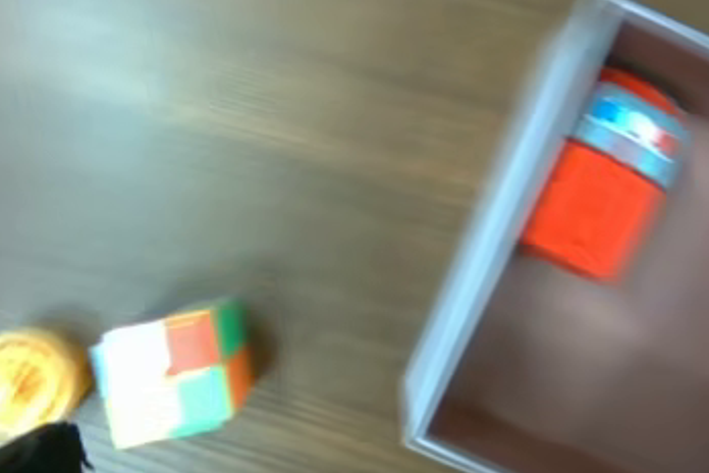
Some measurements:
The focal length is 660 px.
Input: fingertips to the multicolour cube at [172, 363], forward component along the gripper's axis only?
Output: 17 centimeters.
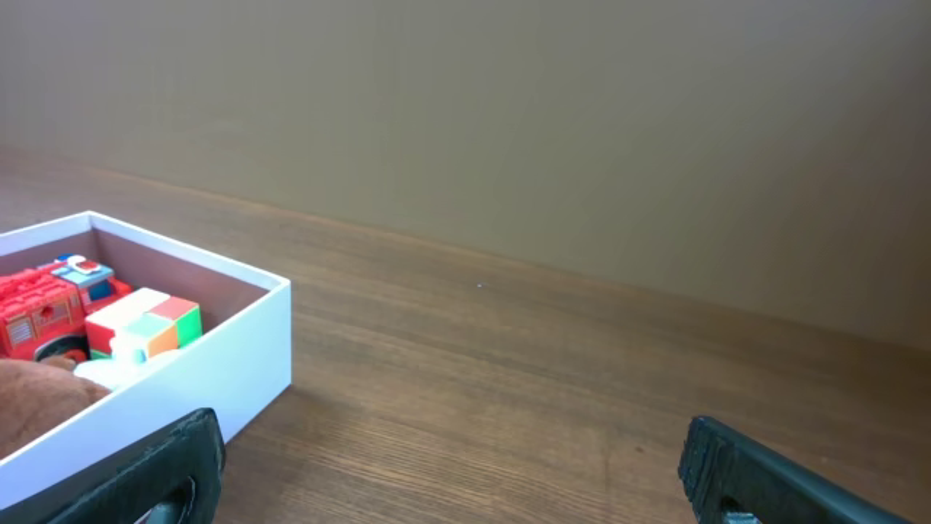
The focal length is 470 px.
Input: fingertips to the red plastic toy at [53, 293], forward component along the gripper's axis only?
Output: 19 centimeters.
